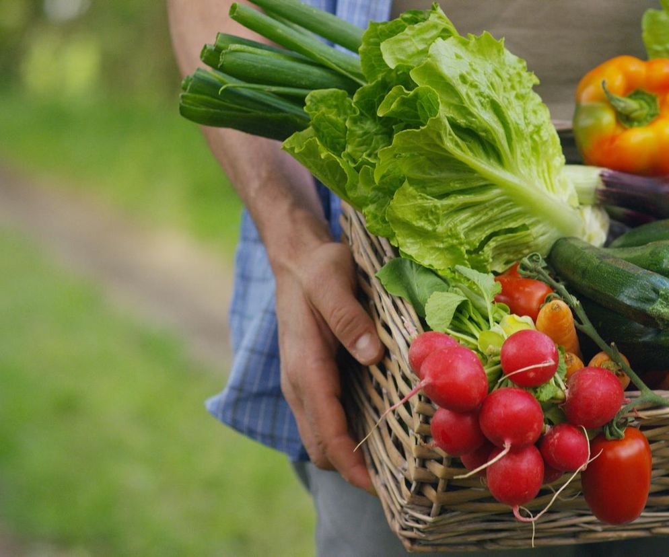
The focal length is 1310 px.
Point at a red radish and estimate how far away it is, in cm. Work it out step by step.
Pixel: (449, 381)
Edges: (356, 447), (482, 366)
Apparent size = √((482 − 356)² + (447 − 366)²) = 150 px
Physical size ≈ 8.3 cm
Depth = focal length × physical size ÷ apparent size = 1310 × 8.3 ÷ 150 = 72.5 cm
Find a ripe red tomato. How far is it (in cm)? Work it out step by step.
Pixel: (618, 477)
Edges: (608, 523), (628, 427)
Apparent size = √((628 − 608)² + (523 − 427)²) = 98 px
Physical size ≈ 5.7 cm
Depth = focal length × physical size ÷ apparent size = 1310 × 5.7 ÷ 98 = 76.2 cm
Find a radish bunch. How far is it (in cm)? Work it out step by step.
Pixel: (510, 412)
Edges: (413, 369), (587, 442)
Apparent size = √((587 − 413)² + (442 − 369)²) = 189 px
Physical size ≈ 10.5 cm
Depth = focal length × physical size ÷ apparent size = 1310 × 10.5 ÷ 189 = 72.8 cm
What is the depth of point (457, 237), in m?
0.86
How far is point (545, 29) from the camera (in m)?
1.07
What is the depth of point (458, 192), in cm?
87.1
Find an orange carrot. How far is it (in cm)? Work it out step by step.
Pixel: (558, 325)
Edges: (545, 303), (579, 356)
Apparent size = √((579 − 545)² + (356 − 303)²) = 63 px
Physical size ≈ 3.8 cm
Depth = focal length × physical size ÷ apparent size = 1310 × 3.8 ÷ 63 = 79.0 cm
